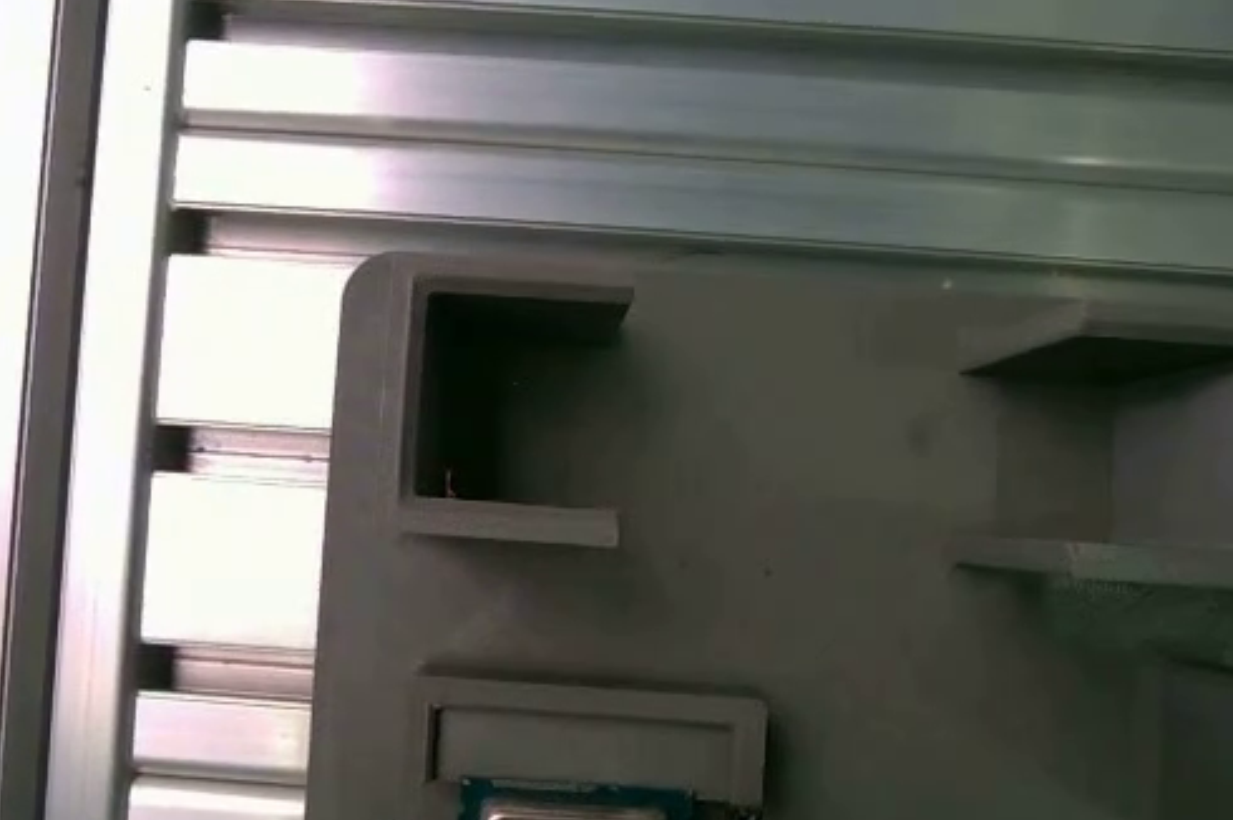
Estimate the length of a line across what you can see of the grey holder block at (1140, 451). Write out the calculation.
Physical size ≈ 3.8 cm
Edge pixels: (1132, 581), (1149, 310)
Apparent size = √((1149 − 1132)² + (581 − 310)²) = 272 px
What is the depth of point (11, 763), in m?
0.180
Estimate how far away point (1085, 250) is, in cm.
17.8
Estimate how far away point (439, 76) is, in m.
0.182
